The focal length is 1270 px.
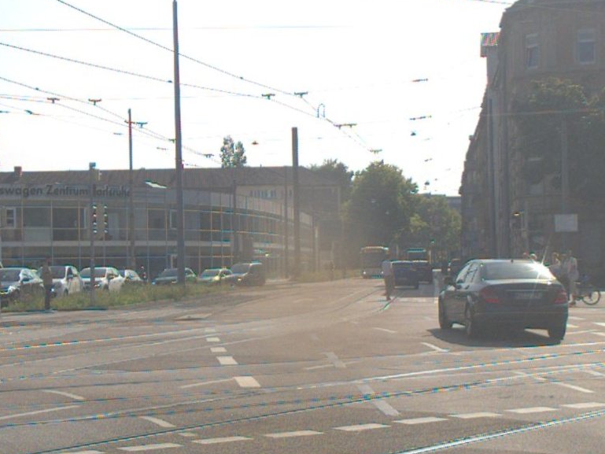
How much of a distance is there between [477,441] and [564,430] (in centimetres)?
99

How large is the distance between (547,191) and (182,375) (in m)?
60.9

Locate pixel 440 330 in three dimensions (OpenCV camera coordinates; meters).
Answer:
(2.76, 1.99, 25.99)

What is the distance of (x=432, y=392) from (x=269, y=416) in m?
2.79

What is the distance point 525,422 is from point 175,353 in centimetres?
1094

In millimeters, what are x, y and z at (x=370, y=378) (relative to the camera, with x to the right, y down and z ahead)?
(875, 1869, 16525)

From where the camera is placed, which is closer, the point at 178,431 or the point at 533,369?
the point at 178,431

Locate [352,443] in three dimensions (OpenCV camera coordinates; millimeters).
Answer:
(406, 1696, 10524)

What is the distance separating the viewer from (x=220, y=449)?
9976 mm

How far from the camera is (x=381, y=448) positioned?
10184mm

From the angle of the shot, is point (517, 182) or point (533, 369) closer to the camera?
point (533, 369)

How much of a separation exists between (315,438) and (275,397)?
3303 mm

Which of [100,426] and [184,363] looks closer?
[100,426]

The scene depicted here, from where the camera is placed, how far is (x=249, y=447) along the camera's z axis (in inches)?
403

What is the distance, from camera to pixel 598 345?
22024 mm

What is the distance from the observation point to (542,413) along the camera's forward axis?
12.3 metres

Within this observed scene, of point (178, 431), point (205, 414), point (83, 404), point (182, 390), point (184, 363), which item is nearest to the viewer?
point (178, 431)

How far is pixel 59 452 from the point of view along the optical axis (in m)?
9.92

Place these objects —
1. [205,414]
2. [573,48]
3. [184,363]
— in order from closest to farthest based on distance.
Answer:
[205,414]
[184,363]
[573,48]

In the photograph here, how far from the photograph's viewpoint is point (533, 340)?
2352 cm

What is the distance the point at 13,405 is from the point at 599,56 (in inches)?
2598

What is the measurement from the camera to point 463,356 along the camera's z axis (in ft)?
66.2

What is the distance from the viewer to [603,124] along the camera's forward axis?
63.3 metres
